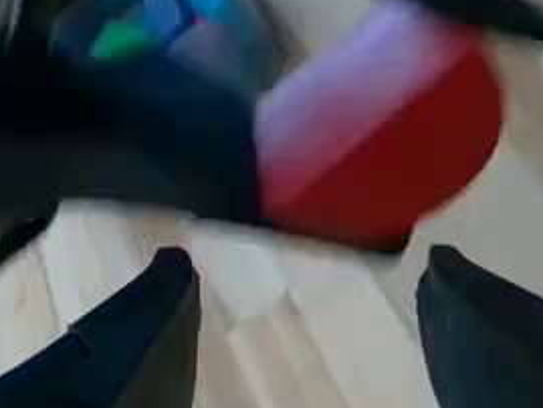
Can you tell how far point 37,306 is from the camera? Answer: 46.1 cm.
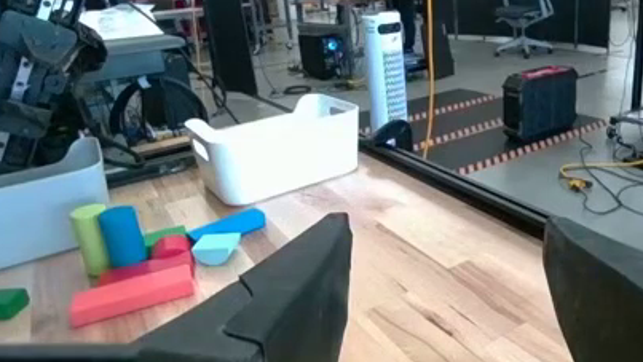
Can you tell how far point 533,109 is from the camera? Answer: 324.9 cm.
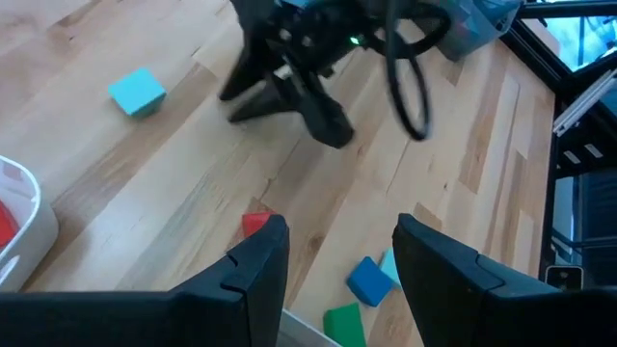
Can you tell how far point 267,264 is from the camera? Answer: 7.2 cm.
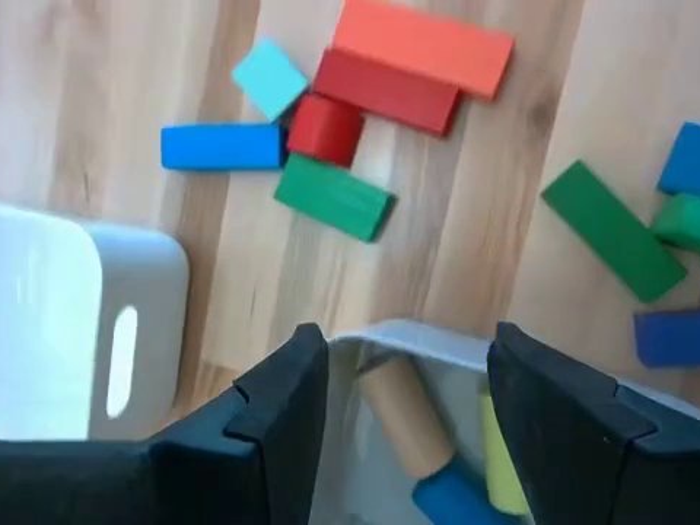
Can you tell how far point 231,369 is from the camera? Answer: 29.5 cm.
